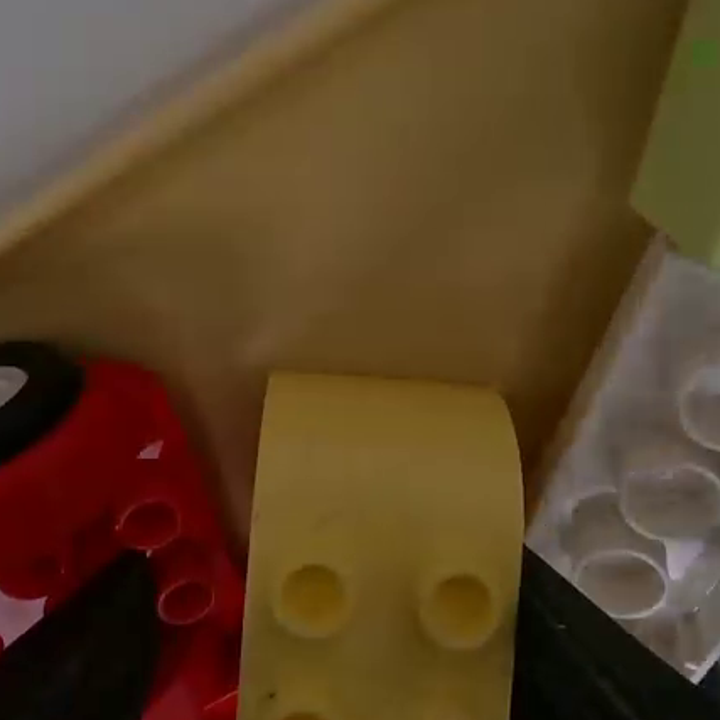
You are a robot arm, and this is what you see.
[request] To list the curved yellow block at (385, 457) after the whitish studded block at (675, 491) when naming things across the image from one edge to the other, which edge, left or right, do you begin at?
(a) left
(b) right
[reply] (b)
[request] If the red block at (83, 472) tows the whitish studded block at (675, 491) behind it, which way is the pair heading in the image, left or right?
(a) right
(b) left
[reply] (b)
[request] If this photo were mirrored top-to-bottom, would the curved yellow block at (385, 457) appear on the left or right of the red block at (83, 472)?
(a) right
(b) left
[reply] (a)
